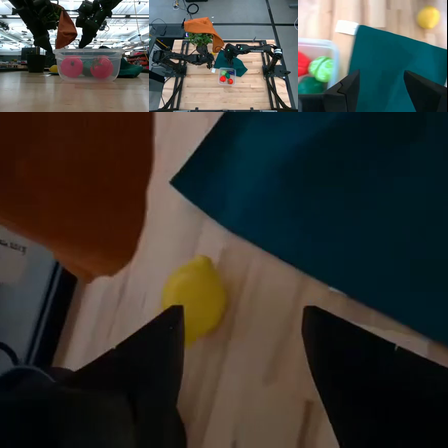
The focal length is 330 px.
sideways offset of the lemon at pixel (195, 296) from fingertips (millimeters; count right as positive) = -23
